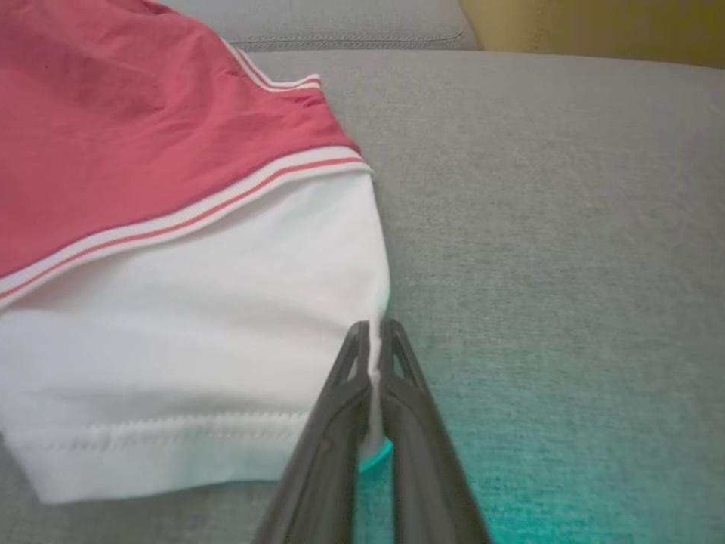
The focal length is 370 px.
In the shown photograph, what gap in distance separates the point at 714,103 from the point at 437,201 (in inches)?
8.87

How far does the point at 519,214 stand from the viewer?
14.9 cm

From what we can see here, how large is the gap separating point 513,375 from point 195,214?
0.405ft

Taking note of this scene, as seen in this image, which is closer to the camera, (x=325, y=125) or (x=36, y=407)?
(x=36, y=407)

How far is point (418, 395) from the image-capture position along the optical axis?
0.241ft

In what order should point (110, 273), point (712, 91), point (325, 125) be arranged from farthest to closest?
point (712, 91), point (325, 125), point (110, 273)

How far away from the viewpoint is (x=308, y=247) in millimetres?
132

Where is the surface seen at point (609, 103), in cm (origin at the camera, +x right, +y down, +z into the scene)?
(14.9, -10.2, 22.5)

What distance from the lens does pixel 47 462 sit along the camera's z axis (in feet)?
0.291

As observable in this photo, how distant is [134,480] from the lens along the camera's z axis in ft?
0.288

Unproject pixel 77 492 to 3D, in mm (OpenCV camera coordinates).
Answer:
(-70, 54, 86)

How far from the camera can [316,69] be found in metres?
0.255

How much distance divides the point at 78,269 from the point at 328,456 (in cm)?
11.3

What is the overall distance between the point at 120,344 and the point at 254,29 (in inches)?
19.37

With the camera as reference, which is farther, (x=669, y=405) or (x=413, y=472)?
(x=669, y=405)

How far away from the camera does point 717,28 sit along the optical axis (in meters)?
0.371

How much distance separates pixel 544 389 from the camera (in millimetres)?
102

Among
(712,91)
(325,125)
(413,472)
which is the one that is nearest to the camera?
(413,472)

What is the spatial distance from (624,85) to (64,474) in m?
0.340

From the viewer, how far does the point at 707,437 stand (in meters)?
0.092

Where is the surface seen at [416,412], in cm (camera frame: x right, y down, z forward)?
(1.0, 2.7, 6.9)

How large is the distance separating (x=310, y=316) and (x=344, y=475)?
0.183ft

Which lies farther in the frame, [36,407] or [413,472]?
[36,407]
